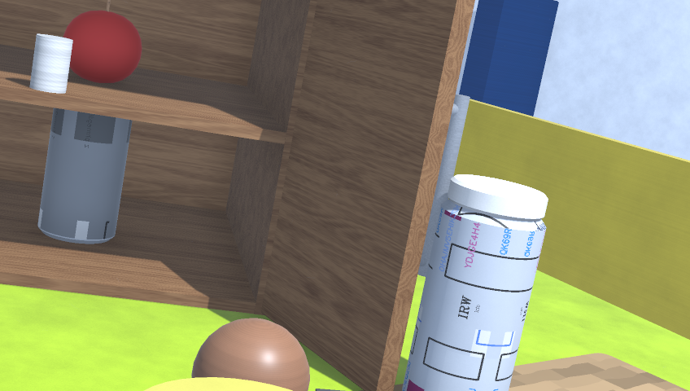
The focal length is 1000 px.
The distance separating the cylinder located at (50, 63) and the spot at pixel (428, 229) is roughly two hundred ninety-eight millimetres.
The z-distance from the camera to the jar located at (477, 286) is six hundred twenty-one millimetres.
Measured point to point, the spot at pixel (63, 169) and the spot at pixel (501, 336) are four hundred eight millimetres apart.
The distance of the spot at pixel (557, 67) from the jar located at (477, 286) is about two thousand seven hundred forty-seven millimetres.
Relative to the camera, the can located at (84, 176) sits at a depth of eight hundred thirty-eight millimetres.
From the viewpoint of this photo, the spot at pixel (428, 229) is six hundred eighty millimetres away.
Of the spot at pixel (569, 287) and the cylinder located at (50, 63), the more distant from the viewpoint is the spot at pixel (569, 287).
